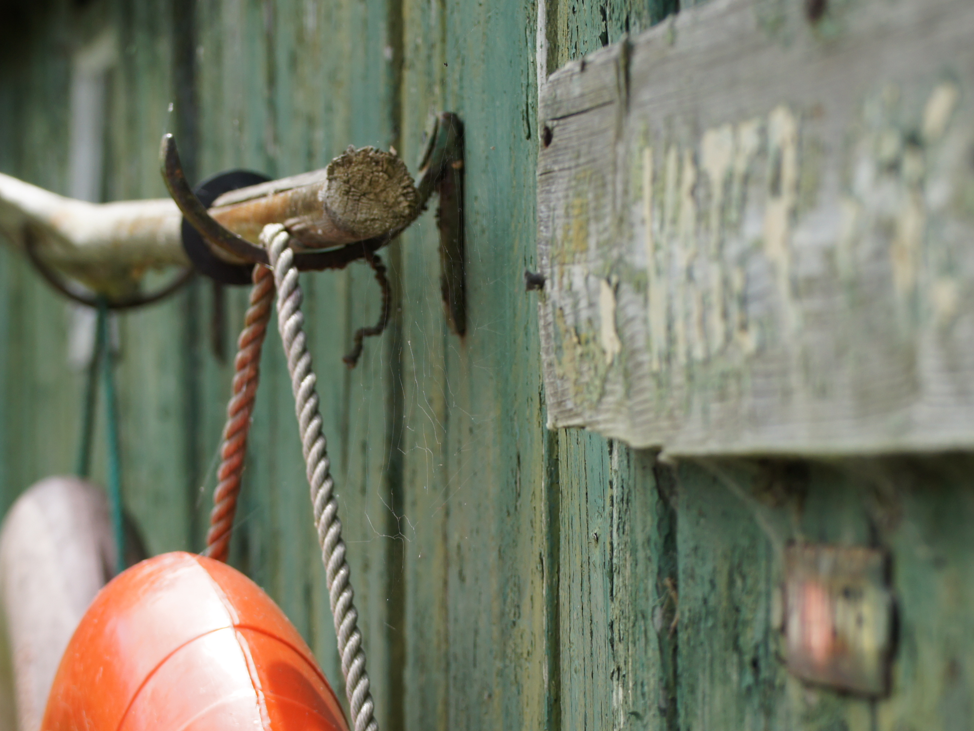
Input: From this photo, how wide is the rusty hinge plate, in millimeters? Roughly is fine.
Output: 36 mm
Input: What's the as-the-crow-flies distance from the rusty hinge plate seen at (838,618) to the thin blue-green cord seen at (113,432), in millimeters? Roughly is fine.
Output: 570 mm
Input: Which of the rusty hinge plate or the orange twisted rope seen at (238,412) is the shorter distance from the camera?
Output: The rusty hinge plate
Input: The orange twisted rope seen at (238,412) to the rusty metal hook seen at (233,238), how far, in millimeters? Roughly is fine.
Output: 85 mm
